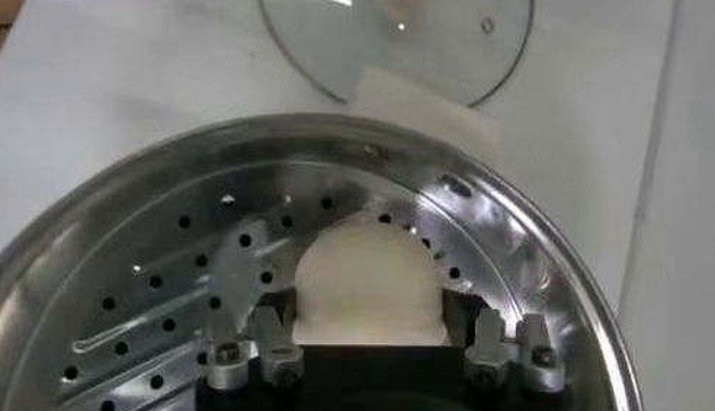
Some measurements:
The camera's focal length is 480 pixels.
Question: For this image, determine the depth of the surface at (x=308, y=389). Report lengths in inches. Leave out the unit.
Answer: 5.8

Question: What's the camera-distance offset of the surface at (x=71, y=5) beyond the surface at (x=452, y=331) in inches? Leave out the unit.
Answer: 7.0

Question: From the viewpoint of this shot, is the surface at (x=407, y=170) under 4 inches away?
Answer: no

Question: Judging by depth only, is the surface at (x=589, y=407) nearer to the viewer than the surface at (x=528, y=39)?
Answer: yes

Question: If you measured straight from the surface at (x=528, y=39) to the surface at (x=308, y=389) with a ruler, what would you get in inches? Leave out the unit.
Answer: 17.3

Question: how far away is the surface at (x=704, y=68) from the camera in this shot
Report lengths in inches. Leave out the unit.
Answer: 18.6

